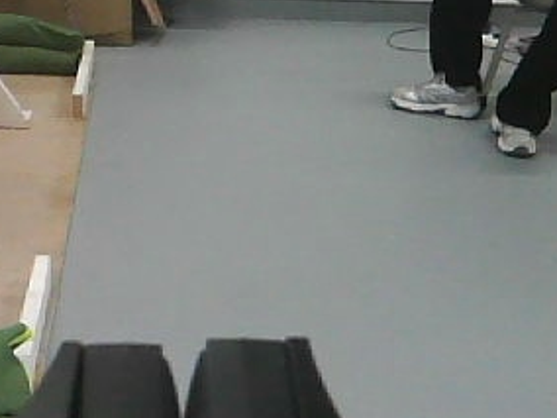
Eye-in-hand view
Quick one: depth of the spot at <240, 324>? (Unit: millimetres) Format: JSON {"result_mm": 1930}
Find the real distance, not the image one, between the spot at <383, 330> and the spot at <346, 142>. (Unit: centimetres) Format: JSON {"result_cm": 109.4}
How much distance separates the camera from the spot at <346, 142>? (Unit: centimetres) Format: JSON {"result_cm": 296.1}
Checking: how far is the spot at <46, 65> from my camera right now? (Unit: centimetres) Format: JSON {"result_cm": 326.0}
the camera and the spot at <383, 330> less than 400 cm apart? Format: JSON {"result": true}
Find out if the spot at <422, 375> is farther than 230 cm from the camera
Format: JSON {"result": false}
